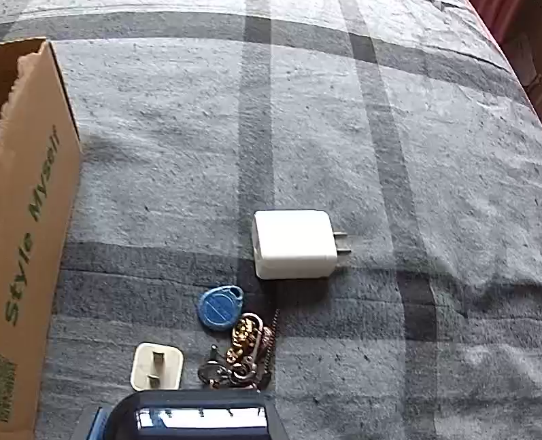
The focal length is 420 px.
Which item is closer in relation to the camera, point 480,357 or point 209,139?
point 480,357

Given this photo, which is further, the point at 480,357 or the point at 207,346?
the point at 480,357

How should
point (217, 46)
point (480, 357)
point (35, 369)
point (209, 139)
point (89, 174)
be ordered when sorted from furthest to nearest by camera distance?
1. point (217, 46)
2. point (209, 139)
3. point (89, 174)
4. point (480, 357)
5. point (35, 369)

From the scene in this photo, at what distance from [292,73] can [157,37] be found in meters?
0.14

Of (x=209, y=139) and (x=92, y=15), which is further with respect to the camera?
(x=92, y=15)

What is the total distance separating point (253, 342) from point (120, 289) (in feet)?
0.30

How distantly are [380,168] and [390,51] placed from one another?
194 mm

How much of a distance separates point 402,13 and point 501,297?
39.8 cm

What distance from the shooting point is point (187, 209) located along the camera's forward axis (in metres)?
0.29

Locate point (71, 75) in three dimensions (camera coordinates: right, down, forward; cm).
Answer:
(-17.9, -14.7, 35.3)

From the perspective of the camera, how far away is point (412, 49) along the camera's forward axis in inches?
18.20

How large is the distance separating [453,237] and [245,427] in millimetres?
286

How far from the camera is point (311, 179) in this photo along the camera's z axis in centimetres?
32.7

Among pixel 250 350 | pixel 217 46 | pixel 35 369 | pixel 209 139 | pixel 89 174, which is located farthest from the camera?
pixel 217 46

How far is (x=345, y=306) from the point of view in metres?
0.27

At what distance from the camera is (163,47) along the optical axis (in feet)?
1.27

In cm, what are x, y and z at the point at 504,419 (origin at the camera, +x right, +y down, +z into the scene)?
(18.2, 13.1, 25.0)

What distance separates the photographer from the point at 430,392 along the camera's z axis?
0.833 feet

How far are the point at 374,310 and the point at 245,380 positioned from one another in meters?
0.10

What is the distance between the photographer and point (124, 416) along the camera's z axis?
0.09 meters

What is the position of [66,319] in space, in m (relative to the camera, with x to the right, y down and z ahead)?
(-0.128, 0.061, 0.237)

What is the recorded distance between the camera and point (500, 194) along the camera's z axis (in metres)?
0.36

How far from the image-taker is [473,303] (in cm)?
29.6
